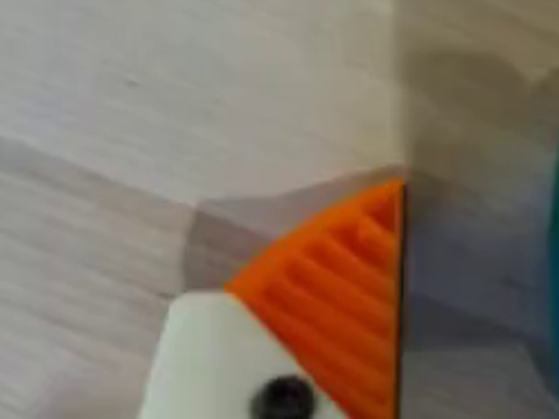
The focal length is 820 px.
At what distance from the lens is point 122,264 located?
19.9 cm

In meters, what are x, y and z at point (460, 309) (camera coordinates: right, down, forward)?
(0.045, 0.025, 0.201)

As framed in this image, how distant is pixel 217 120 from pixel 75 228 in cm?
4.2

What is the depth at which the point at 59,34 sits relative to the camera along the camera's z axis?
18.1 cm

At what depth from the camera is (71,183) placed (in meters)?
0.19

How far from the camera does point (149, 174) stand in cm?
19.1

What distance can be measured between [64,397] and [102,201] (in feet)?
0.17

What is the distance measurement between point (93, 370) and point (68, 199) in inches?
1.75

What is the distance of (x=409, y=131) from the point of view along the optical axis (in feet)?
0.61

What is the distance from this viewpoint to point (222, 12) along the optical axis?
17.9 cm

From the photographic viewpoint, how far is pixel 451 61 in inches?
7.13

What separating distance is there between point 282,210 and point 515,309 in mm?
64

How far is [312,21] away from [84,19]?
1.88 inches

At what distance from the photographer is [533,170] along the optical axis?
0.19 m

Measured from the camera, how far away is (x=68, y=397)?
0.21 metres

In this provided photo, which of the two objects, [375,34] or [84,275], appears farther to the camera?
[84,275]

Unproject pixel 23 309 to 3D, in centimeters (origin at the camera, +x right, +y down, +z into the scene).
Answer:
(-6.0, 2.4, 20.3)

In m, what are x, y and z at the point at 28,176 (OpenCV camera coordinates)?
(-0.055, -0.007, 0.192)

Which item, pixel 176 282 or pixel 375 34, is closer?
pixel 375 34
